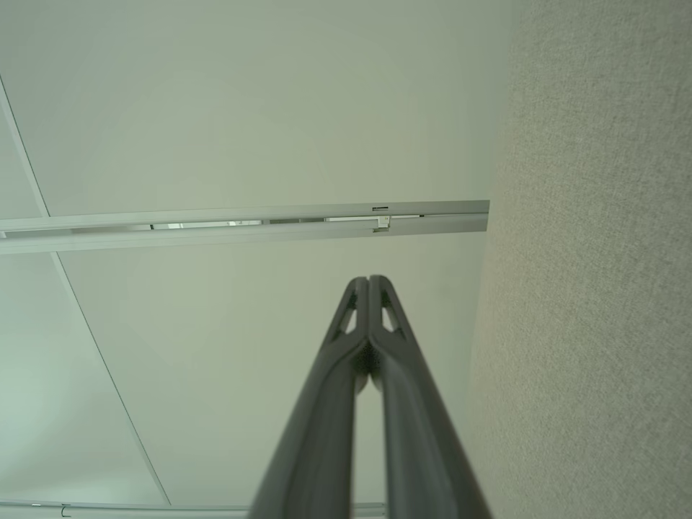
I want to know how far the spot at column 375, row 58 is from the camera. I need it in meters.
0.498
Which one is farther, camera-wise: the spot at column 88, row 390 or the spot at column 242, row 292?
spot at column 88, row 390
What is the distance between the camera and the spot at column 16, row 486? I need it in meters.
0.900
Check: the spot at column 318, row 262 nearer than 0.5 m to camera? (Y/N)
N.
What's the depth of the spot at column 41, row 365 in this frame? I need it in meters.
0.738
